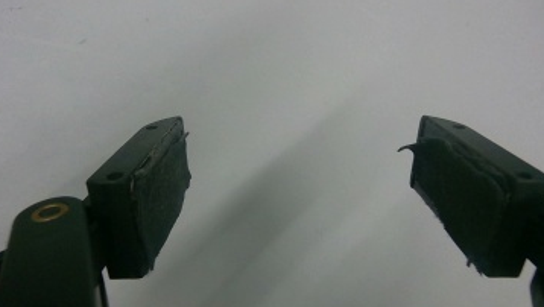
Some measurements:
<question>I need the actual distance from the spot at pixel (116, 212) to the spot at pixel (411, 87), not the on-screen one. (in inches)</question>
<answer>About 6.0in apart.</answer>
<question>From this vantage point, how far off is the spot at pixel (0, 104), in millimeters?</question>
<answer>I'd estimate 137mm.</answer>
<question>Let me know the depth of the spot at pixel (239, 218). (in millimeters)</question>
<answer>About 142mm.</answer>
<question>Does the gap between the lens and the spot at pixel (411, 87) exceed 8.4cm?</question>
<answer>Yep</answer>
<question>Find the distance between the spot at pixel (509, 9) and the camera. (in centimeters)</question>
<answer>Its depth is about 19.2cm.</answer>
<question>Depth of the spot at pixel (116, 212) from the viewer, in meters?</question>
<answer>It's about 0.071m away.</answer>
